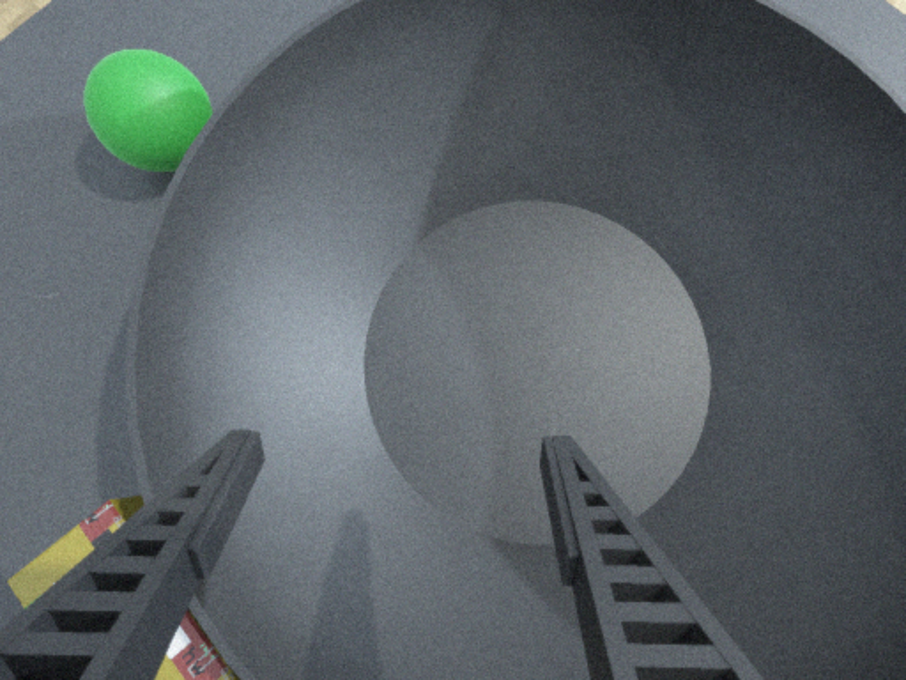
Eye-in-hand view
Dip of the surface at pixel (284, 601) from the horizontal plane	60°
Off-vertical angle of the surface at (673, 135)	42°
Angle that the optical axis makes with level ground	78°
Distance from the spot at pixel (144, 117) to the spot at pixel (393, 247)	0.096 m
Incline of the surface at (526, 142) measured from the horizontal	45°
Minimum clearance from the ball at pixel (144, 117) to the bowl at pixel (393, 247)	0.048 m
